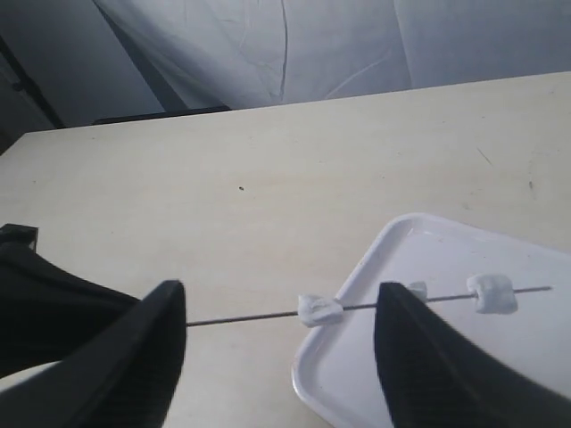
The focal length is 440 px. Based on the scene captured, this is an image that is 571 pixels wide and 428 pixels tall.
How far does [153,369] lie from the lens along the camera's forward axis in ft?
0.305

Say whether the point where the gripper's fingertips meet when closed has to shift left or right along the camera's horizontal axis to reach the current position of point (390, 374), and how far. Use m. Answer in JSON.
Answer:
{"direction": "right", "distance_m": 0.026}

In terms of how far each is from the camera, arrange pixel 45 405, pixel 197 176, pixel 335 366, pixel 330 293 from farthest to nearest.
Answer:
1. pixel 197 176
2. pixel 330 293
3. pixel 335 366
4. pixel 45 405

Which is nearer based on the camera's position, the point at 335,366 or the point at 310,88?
the point at 335,366

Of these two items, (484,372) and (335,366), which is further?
(335,366)

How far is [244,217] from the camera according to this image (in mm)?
517

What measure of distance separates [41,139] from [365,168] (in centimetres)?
78.6

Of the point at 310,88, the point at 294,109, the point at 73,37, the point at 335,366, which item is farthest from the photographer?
the point at 73,37

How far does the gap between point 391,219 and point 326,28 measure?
16.50 inches

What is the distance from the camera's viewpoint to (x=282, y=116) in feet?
2.167

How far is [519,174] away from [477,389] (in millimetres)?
398

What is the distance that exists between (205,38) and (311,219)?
534 mm

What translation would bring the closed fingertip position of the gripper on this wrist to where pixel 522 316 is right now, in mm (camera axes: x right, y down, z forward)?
(171, 55, 197)

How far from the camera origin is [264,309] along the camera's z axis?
1.339ft

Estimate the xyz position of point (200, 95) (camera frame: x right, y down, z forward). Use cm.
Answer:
(-22.9, -27.5, 120.6)

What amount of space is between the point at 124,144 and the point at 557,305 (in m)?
0.697

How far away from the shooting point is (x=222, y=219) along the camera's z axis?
0.529m

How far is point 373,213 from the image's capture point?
0.447 m

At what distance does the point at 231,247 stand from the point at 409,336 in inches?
15.82

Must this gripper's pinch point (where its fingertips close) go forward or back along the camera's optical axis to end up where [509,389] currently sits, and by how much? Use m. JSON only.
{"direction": "back", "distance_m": 0.049}

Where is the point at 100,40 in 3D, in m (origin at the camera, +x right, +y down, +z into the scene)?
(-0.517, -0.438, 1.249)

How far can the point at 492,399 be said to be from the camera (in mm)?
67

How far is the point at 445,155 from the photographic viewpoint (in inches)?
18.51

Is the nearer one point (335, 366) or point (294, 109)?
point (335, 366)

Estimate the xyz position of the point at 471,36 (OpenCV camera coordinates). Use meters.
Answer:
(0.271, -0.231, 0.639)

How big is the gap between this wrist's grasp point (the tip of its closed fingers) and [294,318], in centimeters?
28.0

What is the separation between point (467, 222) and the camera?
0.397m
